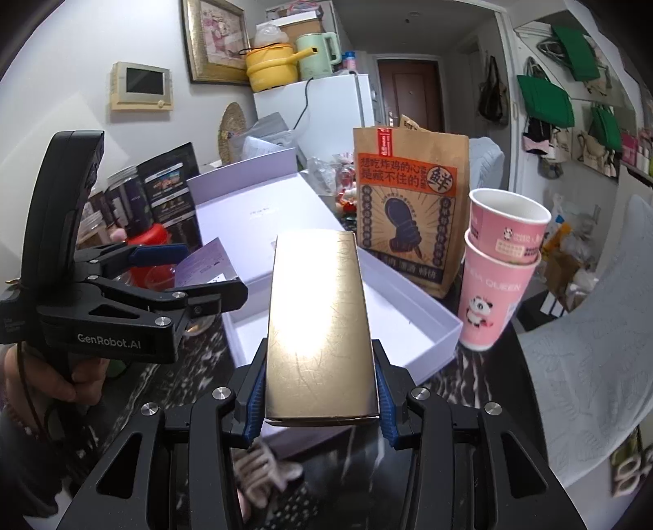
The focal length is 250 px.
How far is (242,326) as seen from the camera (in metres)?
0.350

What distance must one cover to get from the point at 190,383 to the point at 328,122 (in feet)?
3.365

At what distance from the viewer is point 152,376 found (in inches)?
11.29

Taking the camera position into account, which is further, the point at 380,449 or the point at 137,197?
the point at 137,197

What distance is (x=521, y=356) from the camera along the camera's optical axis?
0.230m

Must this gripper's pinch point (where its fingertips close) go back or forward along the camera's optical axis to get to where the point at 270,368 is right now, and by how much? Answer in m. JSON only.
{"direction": "back", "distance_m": 0.033}

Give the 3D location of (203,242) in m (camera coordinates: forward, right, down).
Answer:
(0.378, -0.193, -0.059)

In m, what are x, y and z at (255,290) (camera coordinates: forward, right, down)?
(0.351, -0.094, 0.018)

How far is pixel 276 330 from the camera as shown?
107 millimetres

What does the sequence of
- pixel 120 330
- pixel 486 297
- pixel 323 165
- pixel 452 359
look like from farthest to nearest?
pixel 323 165 → pixel 452 359 → pixel 486 297 → pixel 120 330

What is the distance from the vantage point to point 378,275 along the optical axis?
35.1 cm

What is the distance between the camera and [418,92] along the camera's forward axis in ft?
8.880

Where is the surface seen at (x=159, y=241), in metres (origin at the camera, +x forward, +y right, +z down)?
(0.352, -0.268, -0.062)

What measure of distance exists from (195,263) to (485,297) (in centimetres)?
26.6

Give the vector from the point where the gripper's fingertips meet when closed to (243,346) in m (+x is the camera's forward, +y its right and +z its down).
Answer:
(0.190, -0.106, 0.056)

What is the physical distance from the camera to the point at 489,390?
0.687 feet

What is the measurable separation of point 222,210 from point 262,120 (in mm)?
335

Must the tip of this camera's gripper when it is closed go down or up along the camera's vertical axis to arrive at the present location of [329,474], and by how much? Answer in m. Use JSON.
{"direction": "down", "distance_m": 0.140}

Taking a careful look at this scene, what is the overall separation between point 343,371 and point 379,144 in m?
0.288

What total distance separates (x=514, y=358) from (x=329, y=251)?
10.96 inches

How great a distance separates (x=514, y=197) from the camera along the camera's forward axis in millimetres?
198

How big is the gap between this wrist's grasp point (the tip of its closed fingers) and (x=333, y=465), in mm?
145

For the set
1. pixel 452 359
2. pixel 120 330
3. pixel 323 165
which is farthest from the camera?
pixel 323 165

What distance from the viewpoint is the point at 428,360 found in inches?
8.65

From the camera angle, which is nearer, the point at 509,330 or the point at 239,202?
the point at 509,330

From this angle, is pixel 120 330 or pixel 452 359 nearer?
pixel 120 330
